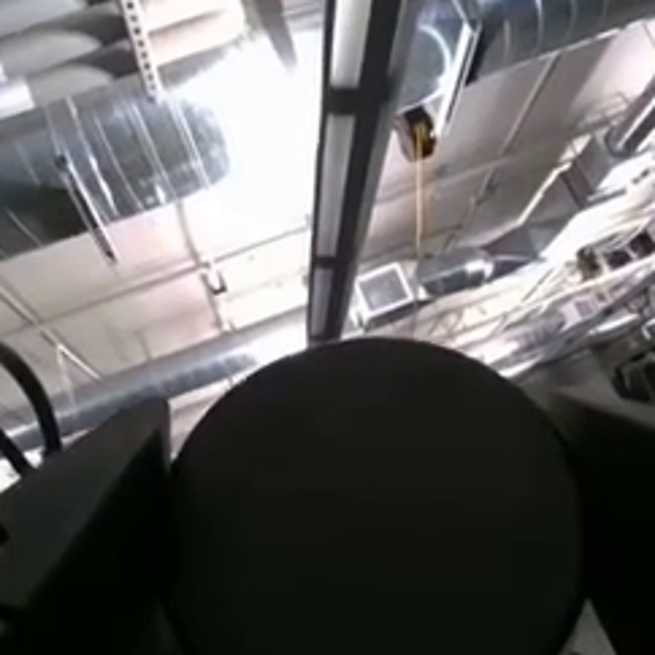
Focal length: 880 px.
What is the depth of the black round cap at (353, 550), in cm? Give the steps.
True size ≈ 4.1 cm
Edges: (179, 550), (577, 550)
Size in the image = 577 − 179 = 398 px
Depth = focal length × true size ÷ size in the image = 880 × 4.1 ÷ 398 = 9.1 cm
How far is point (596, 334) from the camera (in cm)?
613.4
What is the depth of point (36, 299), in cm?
459.7
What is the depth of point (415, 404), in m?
0.099
